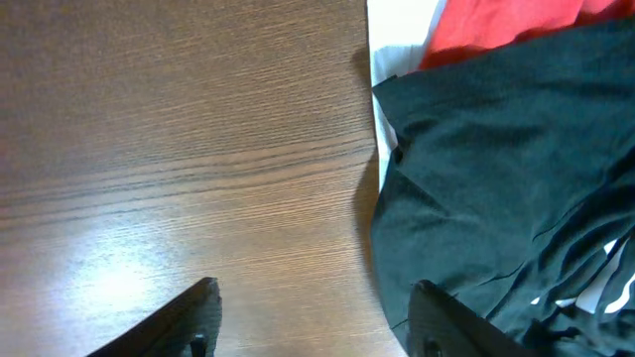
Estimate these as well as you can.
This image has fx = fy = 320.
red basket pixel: Not in this picture.
red cloth (x, y): (496,24)
distance between point (161,314) and point (63,218) (centimeters): 25.8
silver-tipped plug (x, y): Can't see any silver-tipped plug.
